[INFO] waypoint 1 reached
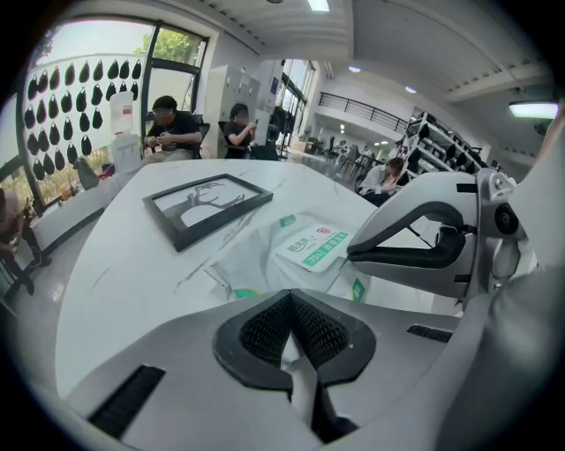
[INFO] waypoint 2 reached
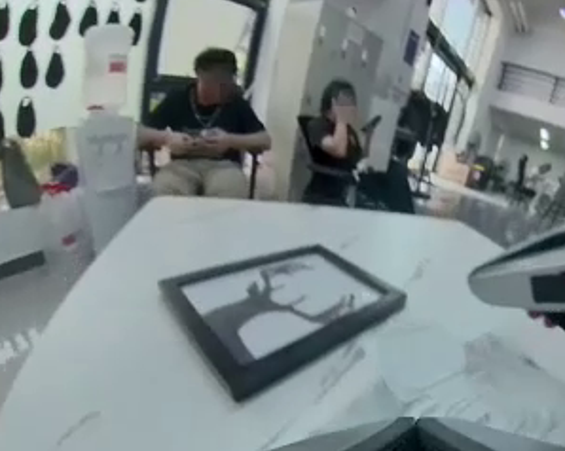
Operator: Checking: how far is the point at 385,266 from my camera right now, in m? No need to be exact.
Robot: Maybe 0.4 metres.
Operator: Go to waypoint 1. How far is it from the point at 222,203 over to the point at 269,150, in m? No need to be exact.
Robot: About 1.7 metres apart.
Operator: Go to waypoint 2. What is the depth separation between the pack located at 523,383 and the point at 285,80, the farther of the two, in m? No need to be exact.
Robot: Around 2.3 metres, I think.
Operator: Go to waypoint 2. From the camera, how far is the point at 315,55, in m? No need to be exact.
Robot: It's 2.2 metres away.
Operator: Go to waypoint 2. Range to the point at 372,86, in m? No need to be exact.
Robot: Roughly 2.8 metres.
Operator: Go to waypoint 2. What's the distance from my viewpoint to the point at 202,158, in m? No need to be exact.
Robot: The depth is 1.7 metres.
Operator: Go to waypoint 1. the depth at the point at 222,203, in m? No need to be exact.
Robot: It's about 0.2 metres away.
